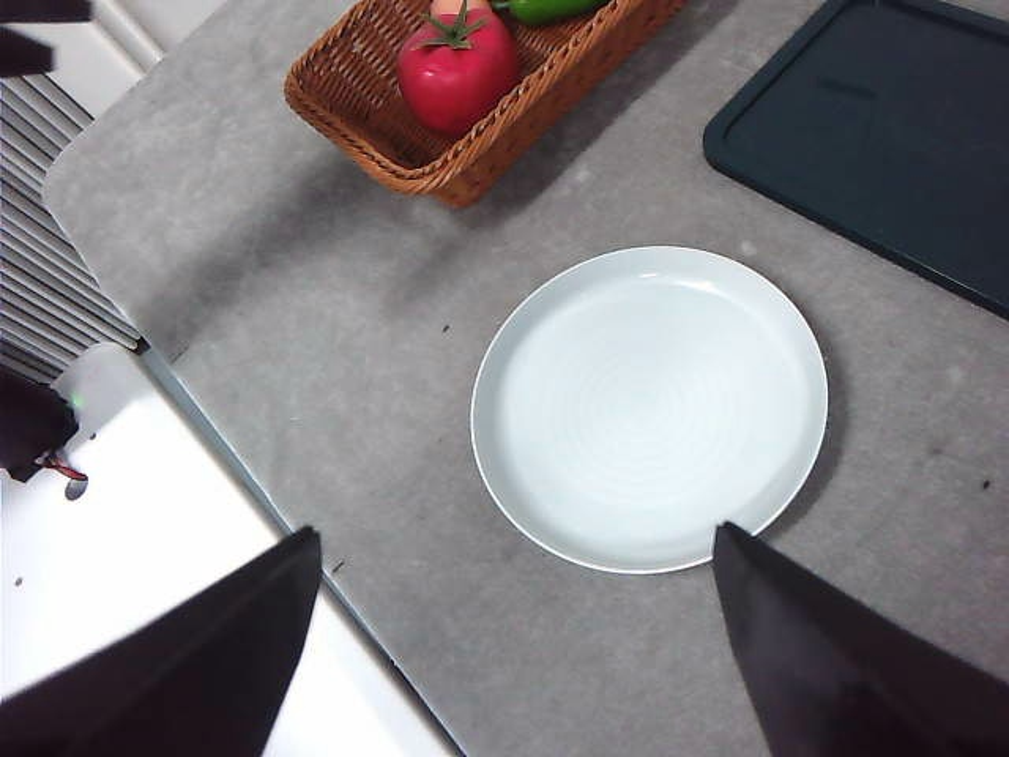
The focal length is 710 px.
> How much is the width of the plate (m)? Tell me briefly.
About 0.186 m across.
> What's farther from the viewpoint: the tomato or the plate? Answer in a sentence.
That would be the tomato.
